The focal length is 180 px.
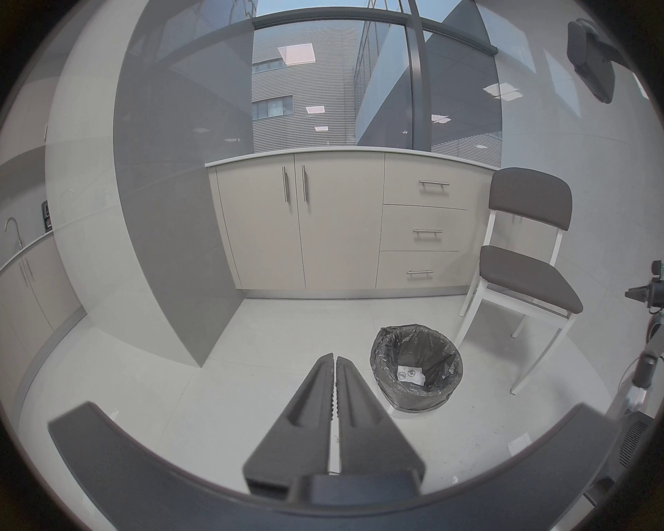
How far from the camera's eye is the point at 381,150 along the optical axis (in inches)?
24.84

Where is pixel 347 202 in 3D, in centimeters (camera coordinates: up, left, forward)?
(27.2, -6.6, 74.6)

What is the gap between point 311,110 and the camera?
977 mm

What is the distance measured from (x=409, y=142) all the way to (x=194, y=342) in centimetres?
169.6

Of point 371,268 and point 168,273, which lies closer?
point 168,273

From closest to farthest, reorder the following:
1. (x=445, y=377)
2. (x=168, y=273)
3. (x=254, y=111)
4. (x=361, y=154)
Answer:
(x=445, y=377) < (x=168, y=273) < (x=361, y=154) < (x=254, y=111)

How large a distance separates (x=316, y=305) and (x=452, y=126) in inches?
62.63

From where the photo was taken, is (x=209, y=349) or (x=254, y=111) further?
(x=254, y=111)

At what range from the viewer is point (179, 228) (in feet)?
1.759

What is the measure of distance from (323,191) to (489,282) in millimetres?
698

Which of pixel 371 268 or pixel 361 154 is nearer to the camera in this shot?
pixel 361 154

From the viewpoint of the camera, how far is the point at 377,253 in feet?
2.803

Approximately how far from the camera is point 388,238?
0.818 m

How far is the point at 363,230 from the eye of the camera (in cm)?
80.3

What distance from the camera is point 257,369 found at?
633mm

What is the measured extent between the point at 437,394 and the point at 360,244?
660 millimetres

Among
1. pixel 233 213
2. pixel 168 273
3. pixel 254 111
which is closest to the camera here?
pixel 168 273

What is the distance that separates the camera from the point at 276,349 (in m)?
0.734

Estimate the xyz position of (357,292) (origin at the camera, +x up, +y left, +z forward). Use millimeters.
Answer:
(-158, -147, 1029)

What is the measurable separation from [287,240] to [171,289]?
20.84 inches

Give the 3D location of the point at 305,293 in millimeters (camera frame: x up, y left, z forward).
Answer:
(-163, 155, 1034)

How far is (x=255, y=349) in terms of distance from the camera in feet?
2.385

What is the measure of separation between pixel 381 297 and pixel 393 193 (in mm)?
606
